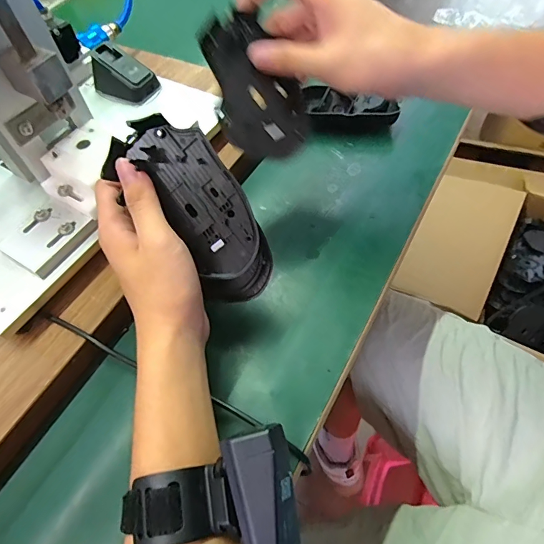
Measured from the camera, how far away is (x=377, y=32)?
0.270m

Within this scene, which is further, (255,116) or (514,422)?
(514,422)

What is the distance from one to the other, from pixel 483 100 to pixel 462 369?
0.929ft

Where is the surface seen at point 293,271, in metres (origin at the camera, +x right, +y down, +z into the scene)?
(0.020, -0.001, 0.367)

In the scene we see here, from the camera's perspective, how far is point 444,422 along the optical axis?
0.446 meters

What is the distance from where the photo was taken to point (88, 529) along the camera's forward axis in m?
0.265

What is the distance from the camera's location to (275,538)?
8.24 inches

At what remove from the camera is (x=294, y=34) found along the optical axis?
32.2 cm

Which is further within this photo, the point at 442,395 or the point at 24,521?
the point at 442,395

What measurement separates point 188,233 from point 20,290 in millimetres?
147

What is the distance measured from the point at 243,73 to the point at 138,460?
280 mm

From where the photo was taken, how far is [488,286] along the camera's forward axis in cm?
69.6

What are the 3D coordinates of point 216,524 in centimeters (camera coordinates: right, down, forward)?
(-3.0, 13.8, 21.9)

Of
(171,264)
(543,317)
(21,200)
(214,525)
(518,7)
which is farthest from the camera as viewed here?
(518,7)

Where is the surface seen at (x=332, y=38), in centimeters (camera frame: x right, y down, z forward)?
(4.3, -16.4, 28.3)

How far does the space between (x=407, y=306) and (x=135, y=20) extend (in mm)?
1016

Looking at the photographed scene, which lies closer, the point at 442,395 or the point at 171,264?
the point at 171,264

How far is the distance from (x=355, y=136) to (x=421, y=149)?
0.073 metres

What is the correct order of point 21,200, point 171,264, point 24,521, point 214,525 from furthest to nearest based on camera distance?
point 21,200, point 24,521, point 171,264, point 214,525

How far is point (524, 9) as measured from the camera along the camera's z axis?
981mm

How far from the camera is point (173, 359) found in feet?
0.819

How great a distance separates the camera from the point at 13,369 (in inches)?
12.03

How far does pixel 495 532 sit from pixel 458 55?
411 millimetres
